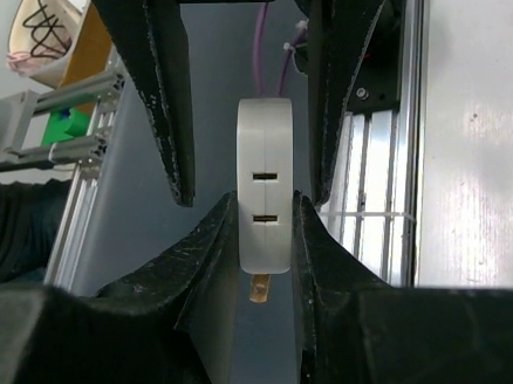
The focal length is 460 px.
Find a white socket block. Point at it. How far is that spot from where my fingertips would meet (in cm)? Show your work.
Where the fingertips would meet: at (266, 203), depth ≈ 14.9 cm
White socket block: at (265, 118), depth ≈ 13.7 cm
Forward = object depth - fingertip depth = 13.7 - 14.9 = -1.2 cm
Right of the fingertips ≈ 0.0 cm
Down from the fingertips ≈ -2.7 cm
Total distance = √(forward² + right² + down²) = √((-1.2)² + 0.0² + (-2.7)²) = 3.0 cm
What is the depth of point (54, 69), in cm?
115.9
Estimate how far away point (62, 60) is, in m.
1.144
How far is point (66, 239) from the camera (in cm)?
72.4
